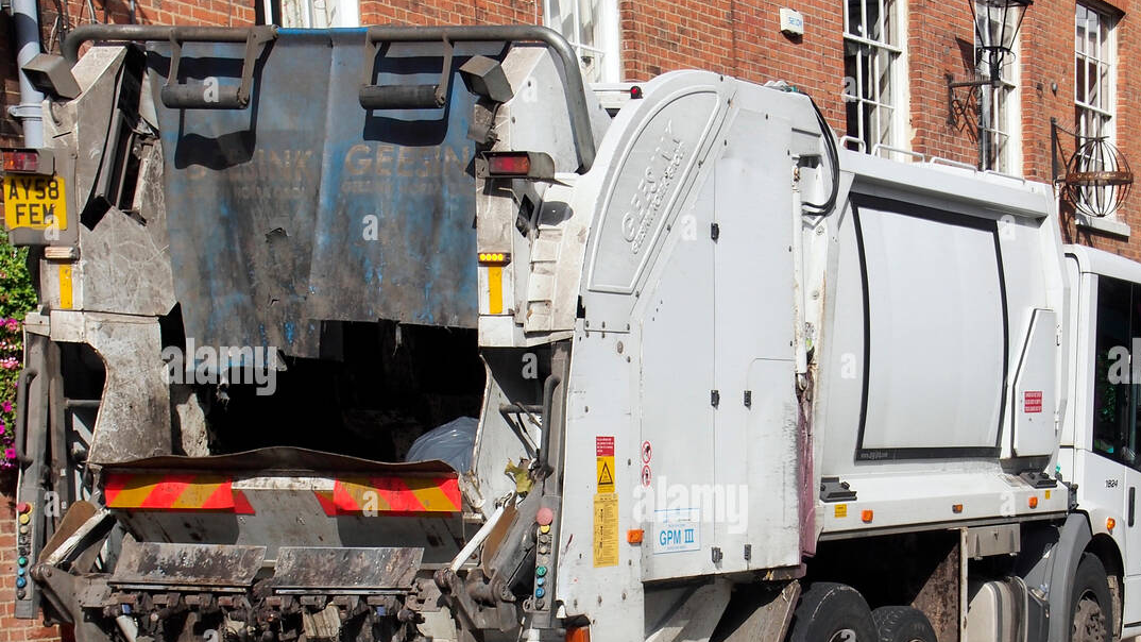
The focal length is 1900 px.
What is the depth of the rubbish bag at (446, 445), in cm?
835.5
